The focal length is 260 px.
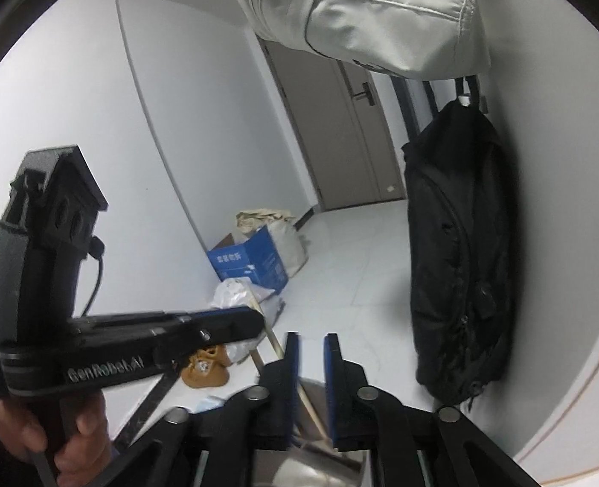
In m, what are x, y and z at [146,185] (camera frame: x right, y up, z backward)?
(-0.739, 0.298, -1.107)

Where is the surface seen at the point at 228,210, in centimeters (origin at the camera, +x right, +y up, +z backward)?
(-44.6, 21.1, -160.1)

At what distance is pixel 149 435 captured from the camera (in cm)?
5.0

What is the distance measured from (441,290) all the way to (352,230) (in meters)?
1.698

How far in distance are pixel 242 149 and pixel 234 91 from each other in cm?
50.9

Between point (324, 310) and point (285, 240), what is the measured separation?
50.7cm

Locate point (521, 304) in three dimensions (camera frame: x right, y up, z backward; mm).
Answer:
(271, -65, -229)

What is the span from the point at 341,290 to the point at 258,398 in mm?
1255

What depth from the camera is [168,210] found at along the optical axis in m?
1.210

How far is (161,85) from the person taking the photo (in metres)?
1.180

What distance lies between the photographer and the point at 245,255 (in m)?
1.284

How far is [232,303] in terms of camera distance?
4.042 ft

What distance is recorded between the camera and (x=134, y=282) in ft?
3.278

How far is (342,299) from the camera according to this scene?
1.222 metres

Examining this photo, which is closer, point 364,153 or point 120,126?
point 120,126

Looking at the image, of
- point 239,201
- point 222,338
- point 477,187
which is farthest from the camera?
point 239,201

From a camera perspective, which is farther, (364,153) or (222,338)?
(364,153)

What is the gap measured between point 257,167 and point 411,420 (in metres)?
1.983

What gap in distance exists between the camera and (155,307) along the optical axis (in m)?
1.070

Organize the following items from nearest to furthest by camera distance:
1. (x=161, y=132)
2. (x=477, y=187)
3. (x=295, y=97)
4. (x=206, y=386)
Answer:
1. (x=477, y=187)
2. (x=206, y=386)
3. (x=161, y=132)
4. (x=295, y=97)

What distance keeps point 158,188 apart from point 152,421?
1.102 meters

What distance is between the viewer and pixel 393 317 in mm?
987

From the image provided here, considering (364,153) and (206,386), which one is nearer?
(206,386)
